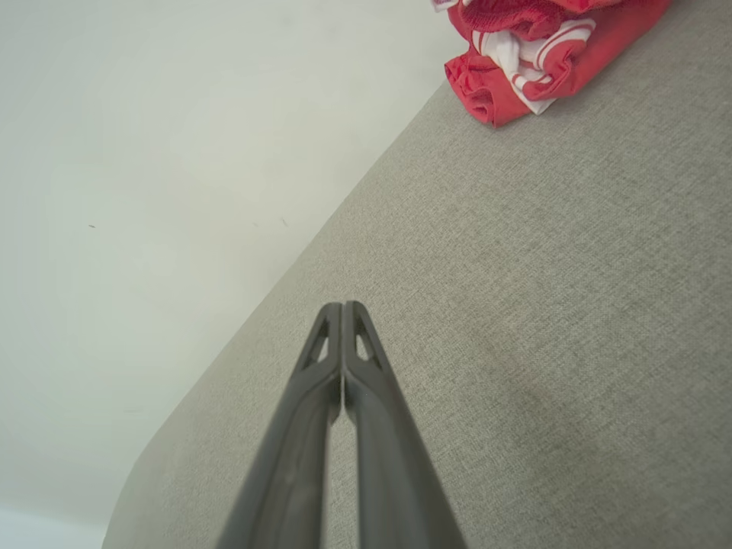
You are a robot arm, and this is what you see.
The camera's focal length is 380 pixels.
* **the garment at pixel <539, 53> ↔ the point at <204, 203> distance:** 52 cm
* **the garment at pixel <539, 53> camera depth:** 23 cm
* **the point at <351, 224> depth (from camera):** 43 cm
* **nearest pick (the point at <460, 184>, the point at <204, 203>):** the point at <460, 184>
